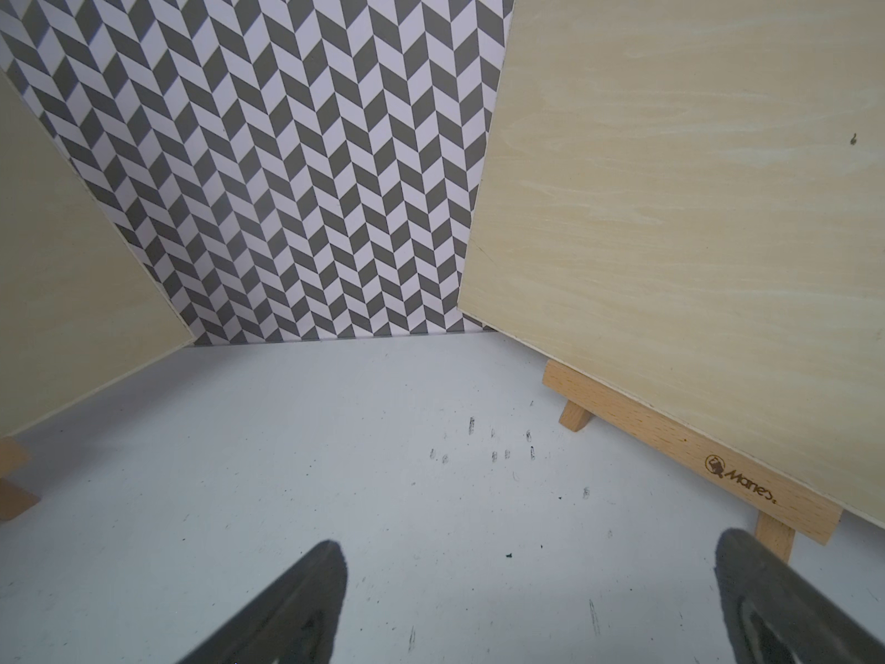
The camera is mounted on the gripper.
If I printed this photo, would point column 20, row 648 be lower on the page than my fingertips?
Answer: Yes.
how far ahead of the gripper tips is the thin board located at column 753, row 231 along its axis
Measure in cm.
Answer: About 15.0 cm.
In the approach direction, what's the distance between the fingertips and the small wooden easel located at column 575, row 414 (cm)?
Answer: About 19.0 cm.
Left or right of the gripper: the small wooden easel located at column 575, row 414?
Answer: Right.
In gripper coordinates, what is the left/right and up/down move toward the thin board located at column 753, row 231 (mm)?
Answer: 137 mm right; 47 mm up.
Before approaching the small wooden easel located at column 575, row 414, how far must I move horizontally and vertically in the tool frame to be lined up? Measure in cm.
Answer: 6.1 cm right; 10.0 cm down.
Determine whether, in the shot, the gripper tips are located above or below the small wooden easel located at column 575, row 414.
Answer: Below.
